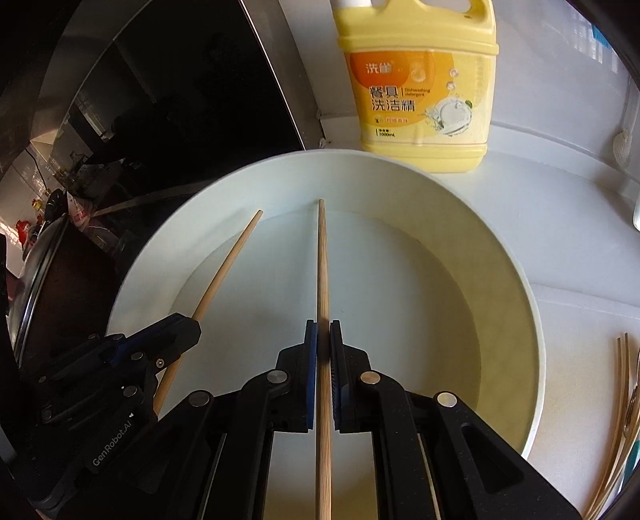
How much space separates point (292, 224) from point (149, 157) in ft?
1.040

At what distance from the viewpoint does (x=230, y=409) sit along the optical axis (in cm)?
6.9

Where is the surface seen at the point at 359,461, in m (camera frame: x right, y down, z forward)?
(0.023, 0.113, 0.116)

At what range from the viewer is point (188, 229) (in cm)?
19.7

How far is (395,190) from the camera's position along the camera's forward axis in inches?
6.15

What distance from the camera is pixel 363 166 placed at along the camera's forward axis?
0.519 ft

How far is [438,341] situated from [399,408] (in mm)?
93

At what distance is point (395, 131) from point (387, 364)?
19.9cm

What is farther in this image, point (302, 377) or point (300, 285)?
point (300, 285)

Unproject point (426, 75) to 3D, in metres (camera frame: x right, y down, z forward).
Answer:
(0.084, -0.159, 0.136)

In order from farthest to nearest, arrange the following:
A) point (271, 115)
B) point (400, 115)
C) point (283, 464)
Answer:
point (271, 115) > point (400, 115) > point (283, 464)

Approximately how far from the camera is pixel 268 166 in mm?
181

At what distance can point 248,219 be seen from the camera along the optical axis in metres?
0.220

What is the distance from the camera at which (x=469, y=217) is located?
11.5cm

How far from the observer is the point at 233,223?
8.57 inches

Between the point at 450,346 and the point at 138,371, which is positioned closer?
the point at 138,371

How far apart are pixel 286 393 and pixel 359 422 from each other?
26mm

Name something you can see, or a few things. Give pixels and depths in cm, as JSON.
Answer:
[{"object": "yellow dish-soap jug", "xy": [425, 88], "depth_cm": 14.7}, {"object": "round white basin", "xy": [517, 287], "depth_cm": 9.1}]
